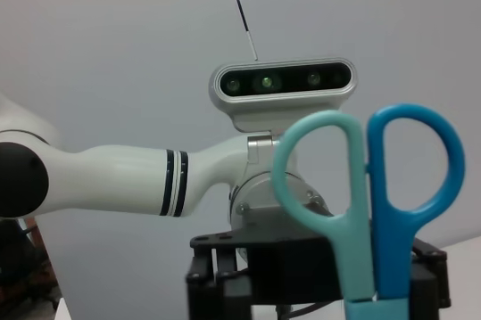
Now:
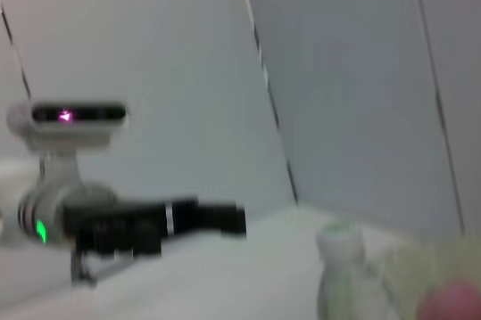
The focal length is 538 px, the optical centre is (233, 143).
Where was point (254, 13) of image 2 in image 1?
out of view
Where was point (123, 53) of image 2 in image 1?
[359, 29]
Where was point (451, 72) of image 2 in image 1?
out of view
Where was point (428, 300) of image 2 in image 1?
out of view
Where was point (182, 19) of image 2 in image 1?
out of view
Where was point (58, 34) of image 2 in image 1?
[289, 14]
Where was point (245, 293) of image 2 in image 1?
out of view
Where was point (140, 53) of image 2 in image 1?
[378, 28]
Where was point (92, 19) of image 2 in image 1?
out of view
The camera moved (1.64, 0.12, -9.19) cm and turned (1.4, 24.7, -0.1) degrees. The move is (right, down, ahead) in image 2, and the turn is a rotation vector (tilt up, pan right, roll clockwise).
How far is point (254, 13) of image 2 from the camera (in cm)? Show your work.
In image 1: out of view, so can't triangulate
Estimated depth ≈ 95.1 cm
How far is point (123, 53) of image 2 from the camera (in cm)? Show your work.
In image 1: (359, 29)
Lens distortion: small
With the camera's turn undone = (359, 29) rotated by (-1.4, -24.7, 0.1) degrees = (123, 44)
Parallax in y = 44 - 53 = -9 px, too small to triangulate
Estimated depth ≈ 88.2 cm
